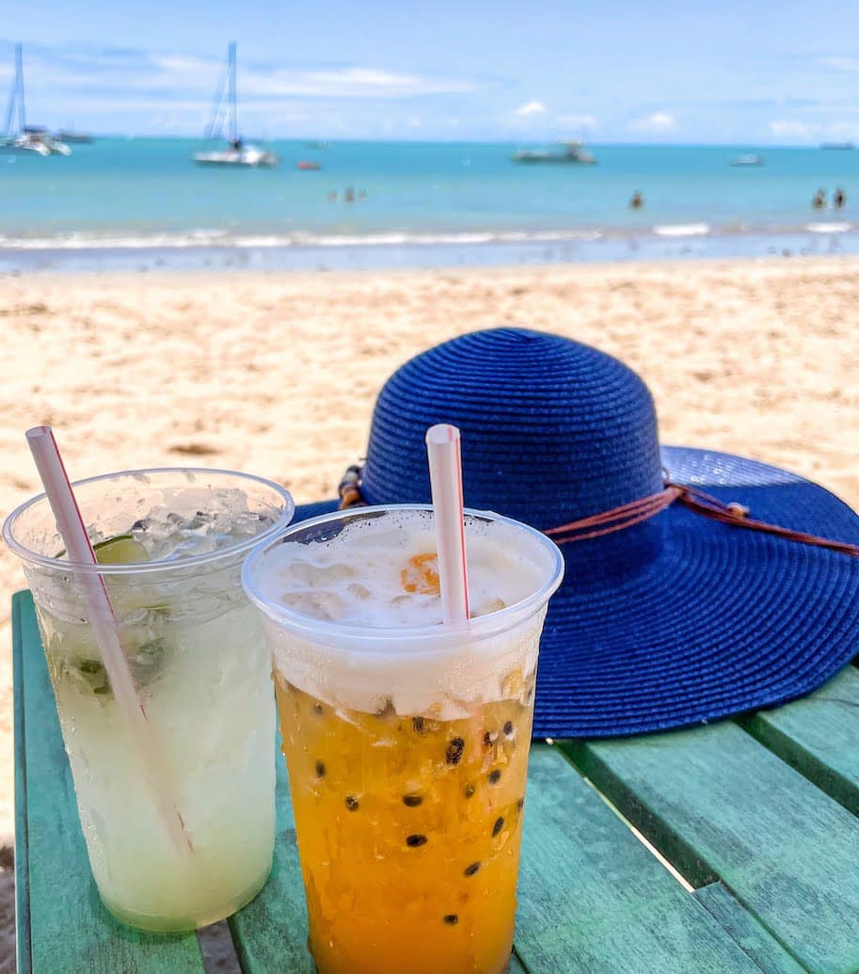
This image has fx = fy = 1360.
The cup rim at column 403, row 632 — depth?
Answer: 41.3 centimeters
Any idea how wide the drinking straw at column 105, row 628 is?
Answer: 0.8 centimeters
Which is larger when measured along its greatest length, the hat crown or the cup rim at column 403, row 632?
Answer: The hat crown
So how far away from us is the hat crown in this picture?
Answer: 75.8 centimeters
